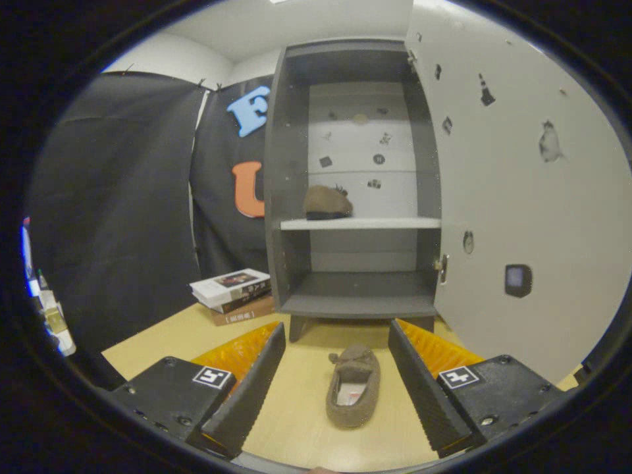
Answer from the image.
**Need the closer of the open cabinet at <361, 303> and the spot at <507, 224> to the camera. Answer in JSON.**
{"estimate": "spot at <507, 224>"}

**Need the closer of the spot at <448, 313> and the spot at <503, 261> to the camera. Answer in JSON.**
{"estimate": "spot at <503, 261>"}

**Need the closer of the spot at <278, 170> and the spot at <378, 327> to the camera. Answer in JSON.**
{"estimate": "spot at <278, 170>"}

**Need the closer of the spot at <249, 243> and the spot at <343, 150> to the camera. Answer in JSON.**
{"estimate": "spot at <343, 150>"}

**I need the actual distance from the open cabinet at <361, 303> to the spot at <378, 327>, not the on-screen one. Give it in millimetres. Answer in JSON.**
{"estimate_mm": 171}

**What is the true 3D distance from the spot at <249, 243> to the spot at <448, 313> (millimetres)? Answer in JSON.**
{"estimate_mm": 852}

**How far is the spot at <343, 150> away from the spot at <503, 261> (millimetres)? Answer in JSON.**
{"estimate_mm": 620}

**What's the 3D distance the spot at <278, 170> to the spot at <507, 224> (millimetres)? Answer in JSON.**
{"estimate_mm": 437}

